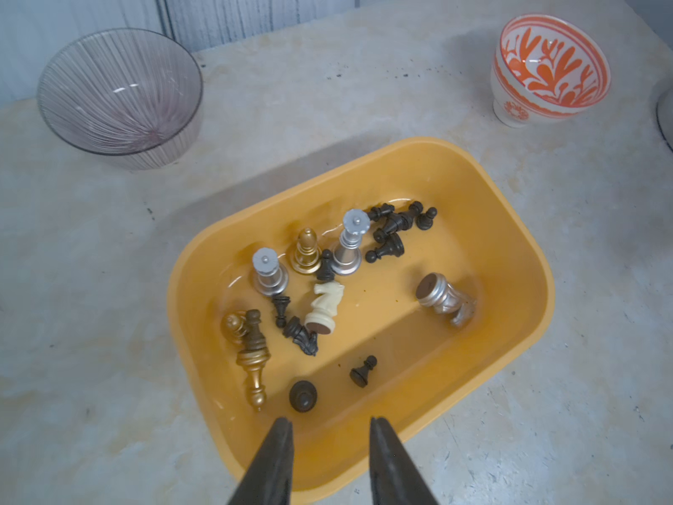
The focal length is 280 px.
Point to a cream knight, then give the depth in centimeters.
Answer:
(325, 305), 22.1 centimeters

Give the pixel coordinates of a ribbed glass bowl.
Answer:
(120, 94)

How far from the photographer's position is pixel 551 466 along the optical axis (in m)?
0.227

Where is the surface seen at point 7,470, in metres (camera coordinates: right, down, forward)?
(-0.218, 0.135, 0.169)

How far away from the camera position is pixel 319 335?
22.7cm

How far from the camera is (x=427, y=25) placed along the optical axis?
0.375 metres

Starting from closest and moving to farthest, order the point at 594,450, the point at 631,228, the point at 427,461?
the point at 427,461, the point at 594,450, the point at 631,228

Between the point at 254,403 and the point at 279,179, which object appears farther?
the point at 279,179

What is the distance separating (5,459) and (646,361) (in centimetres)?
51.6

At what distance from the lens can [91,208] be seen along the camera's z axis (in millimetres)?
232

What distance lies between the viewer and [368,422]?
20.5 centimetres

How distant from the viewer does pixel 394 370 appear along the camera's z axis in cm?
22.8

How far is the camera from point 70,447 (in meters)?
0.178

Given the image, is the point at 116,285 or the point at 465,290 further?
the point at 465,290

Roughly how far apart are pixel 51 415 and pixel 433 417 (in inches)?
10.19

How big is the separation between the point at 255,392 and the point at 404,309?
0.444ft

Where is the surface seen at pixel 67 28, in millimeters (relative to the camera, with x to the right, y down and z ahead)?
(-241, -187, 246)

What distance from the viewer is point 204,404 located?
5.85 inches

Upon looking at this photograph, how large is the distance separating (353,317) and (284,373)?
7.0 cm
